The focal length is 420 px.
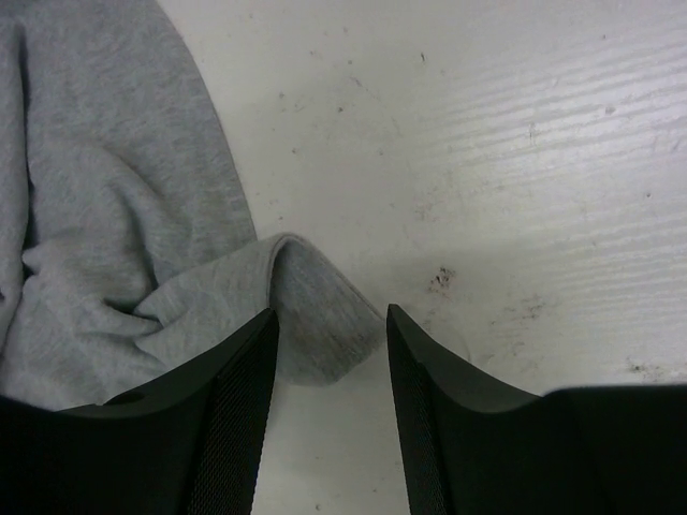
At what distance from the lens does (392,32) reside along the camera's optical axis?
0.154m

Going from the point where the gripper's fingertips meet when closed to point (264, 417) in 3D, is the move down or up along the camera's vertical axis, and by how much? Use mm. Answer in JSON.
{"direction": "down", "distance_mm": 28}

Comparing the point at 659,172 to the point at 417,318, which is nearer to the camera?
the point at 659,172

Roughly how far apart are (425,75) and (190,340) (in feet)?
0.479

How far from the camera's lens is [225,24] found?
0.178 m

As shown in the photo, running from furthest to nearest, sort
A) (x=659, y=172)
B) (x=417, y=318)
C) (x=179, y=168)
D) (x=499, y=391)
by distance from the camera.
(x=179, y=168) → (x=417, y=318) → (x=659, y=172) → (x=499, y=391)

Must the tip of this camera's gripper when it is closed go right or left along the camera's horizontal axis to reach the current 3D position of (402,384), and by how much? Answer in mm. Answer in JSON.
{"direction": "right", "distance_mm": 20}

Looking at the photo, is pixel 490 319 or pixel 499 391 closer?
pixel 499 391

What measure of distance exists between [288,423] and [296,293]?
59 millimetres

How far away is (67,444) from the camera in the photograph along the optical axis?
45 millimetres

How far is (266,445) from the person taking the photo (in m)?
0.191

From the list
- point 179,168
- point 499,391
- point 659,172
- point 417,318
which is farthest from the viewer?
point 179,168

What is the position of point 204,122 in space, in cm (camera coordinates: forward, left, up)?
(18.5, 6.2, 6.1)

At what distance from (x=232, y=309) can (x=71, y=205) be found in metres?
0.117

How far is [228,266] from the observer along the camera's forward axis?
0.178m

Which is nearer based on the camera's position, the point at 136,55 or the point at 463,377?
the point at 463,377

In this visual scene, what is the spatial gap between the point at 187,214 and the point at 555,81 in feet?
0.513

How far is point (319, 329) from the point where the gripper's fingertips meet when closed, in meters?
0.025

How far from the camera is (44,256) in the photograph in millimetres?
218

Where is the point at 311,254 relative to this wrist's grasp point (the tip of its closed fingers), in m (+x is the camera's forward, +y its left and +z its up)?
(0.022, 0.009, 0.022)

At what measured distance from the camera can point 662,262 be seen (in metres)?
0.130

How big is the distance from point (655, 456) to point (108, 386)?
0.780ft

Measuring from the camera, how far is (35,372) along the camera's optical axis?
0.232m

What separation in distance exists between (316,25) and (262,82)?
1.22 inches

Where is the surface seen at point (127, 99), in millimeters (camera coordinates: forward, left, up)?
(200, 105, 78)

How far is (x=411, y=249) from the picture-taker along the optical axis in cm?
15.9

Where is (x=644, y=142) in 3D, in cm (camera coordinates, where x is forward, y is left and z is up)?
(12.9, -9.3, 3.7)
